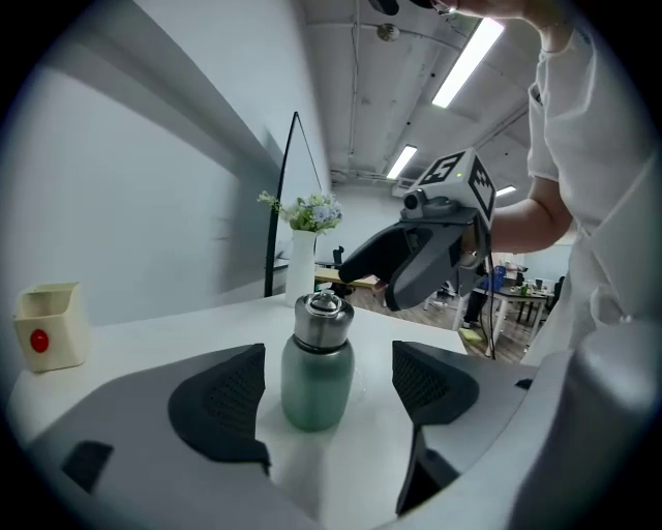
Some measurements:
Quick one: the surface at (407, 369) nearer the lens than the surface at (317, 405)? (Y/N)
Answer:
Y
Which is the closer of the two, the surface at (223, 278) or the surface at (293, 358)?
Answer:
surface at (293, 358)
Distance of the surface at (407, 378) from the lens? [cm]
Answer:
6.3
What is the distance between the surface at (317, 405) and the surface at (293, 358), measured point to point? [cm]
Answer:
6.4
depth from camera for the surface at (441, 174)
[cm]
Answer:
13.5
